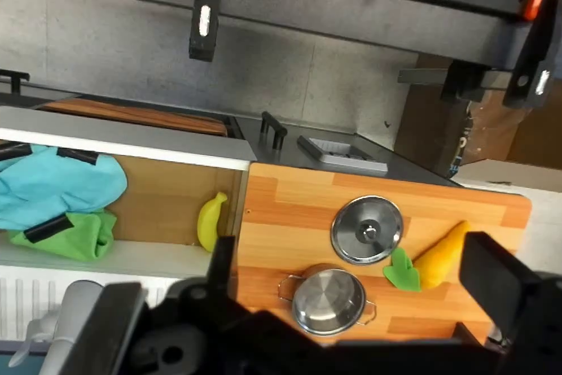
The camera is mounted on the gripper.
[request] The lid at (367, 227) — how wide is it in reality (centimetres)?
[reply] ~10 cm
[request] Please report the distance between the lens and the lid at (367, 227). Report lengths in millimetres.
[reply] ~535 mm
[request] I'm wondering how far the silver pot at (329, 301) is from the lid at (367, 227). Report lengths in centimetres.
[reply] ~11 cm
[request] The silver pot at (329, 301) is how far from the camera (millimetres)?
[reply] ~558 mm
